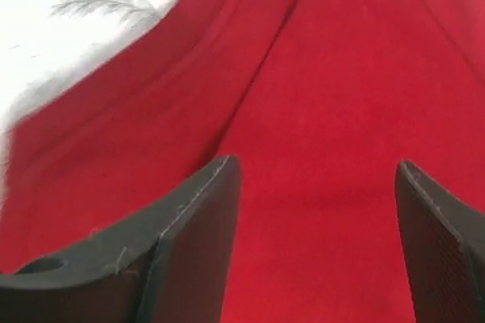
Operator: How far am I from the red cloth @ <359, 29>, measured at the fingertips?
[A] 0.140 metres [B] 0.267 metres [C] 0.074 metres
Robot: [A] 0.140 metres
